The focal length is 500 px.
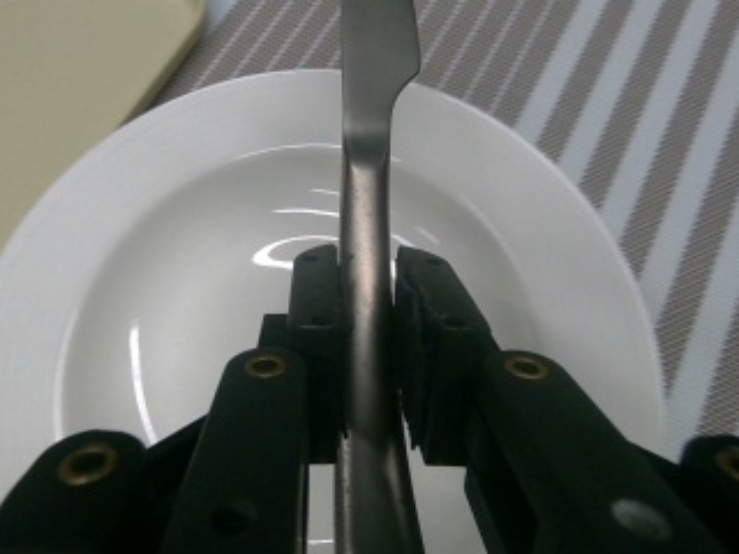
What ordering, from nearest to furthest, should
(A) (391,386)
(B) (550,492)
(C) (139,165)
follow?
(B) (550,492) < (A) (391,386) < (C) (139,165)

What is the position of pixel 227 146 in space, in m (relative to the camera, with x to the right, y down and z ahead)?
(-0.053, -0.049, 0.183)

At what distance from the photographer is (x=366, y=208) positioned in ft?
0.33

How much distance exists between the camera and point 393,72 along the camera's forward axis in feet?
0.34

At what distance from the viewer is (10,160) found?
211mm

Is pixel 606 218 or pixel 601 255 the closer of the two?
pixel 601 255

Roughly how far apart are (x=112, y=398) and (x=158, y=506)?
4.70 inches

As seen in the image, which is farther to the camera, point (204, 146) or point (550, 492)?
point (204, 146)

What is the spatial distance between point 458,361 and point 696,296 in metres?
0.16

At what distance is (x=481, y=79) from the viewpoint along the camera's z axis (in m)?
0.23

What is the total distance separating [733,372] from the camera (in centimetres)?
19.0

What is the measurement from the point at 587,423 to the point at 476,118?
0.460ft

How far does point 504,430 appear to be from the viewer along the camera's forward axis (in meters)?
0.07

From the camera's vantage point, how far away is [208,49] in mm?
235

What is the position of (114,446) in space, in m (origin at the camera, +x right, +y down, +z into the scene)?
(-0.032, 0.021, 0.059)

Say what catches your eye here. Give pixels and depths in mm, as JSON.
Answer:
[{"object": "knife", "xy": [370, 174], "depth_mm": 100}, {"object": "plate", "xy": [125, 287], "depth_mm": 173}]

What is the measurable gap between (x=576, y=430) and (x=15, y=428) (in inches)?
6.30

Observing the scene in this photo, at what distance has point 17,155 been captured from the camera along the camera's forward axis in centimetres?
21.2
